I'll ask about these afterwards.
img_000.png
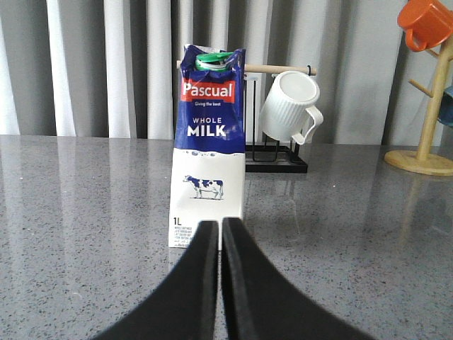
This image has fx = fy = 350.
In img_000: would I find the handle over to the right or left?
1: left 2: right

2

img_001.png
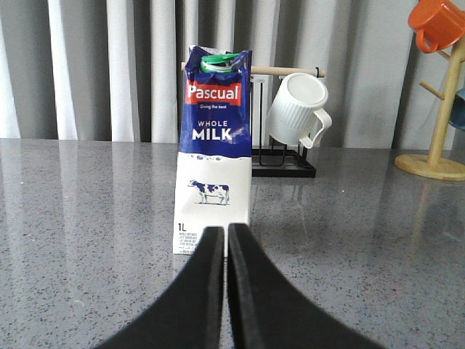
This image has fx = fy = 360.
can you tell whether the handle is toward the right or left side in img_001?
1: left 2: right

2

